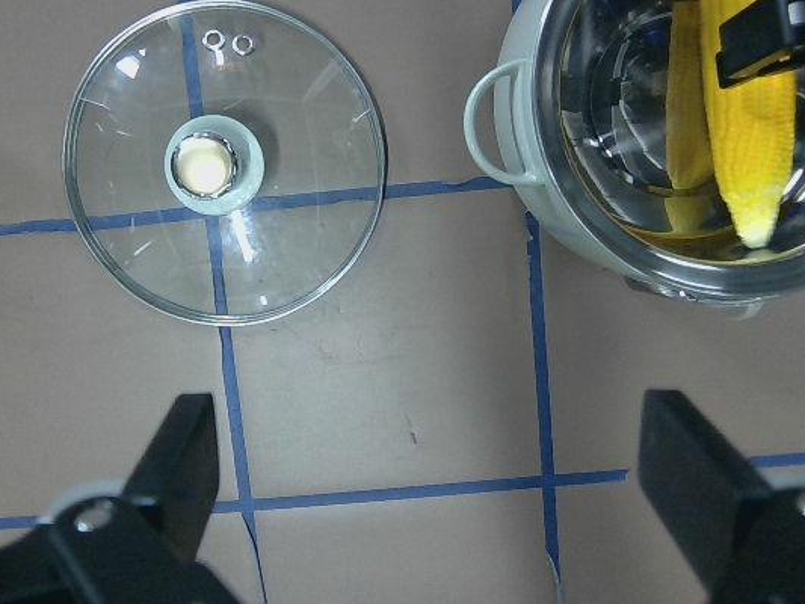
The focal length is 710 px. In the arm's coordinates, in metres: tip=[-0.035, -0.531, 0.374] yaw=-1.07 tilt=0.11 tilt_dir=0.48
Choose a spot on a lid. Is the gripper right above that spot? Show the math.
Lid: at (224, 165)
Spot straight below the gripper: (402, 241)
Offset right in the image ≈ -0.116 m
Offset up in the image ≈ 0.058 m
Image right, in the arm's axes = (cos(yaw), sin(yaw)) = (cos(-1.07), sin(-1.07)) = (0.480, -0.877)
Image up, in the arm's axes = (-sin(yaw), cos(yaw)) = (0.877, 0.480)
Move = offset right × image right + offset up × image up = -0.116 × (0.480, -0.877) + 0.058 × (0.877, 0.480) = (-0.005, 0.130) m
Goal = tip + move = (-0.035, -0.531) + (-0.005, 0.130) = (-0.040, -0.401) m
Length of the move = √((-0.005)² + 0.130²) = 0.130 m
Lined up (within 0.02 m)? 0.130 ≥ 0.02, so no
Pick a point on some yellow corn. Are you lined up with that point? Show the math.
Yellow corn: at (748, 114)
Spot straight below the gripper: (402, 241)
Offset right in the image ≈ 0.198 m
Offset up in the image ≈ 0.083 m
Image right, in the arm's axes = (cos(yaw), sin(yaw)) = (cos(-1.07), sin(-1.07)) = (0.480, -0.877)
Image up, in the arm's axes = (-sin(yaw), cos(yaw)) = (0.877, 0.480)
Move = offset right × image right + offset up × image up = 0.198 × (0.480, -0.877) + 0.083 × (0.877, 0.480) = (0.168, -0.134) m
Goal = tip + move = (-0.035, -0.531) + (0.168, -0.134) = (0.133, -0.665) m
Length of the move = √(0.168² + (-0.134)²) = 0.215 m
Lined up (within 0.02 m)? 0.215 ≥ 0.02, so no
